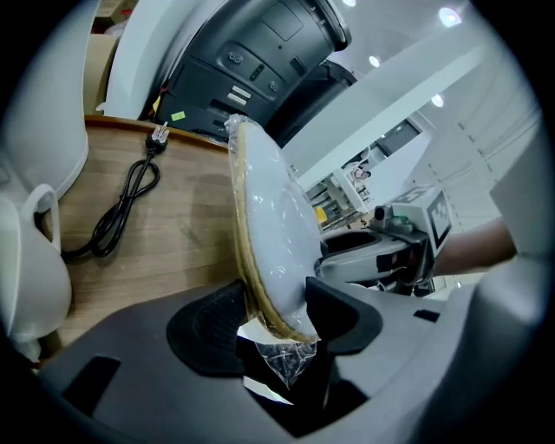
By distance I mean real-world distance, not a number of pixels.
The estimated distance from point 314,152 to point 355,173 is 302.9 cm.
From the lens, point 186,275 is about 11.6 cm away.
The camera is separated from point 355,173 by 291.7 cm.
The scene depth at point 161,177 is 13.7 cm.
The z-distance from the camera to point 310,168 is 62.9 cm.
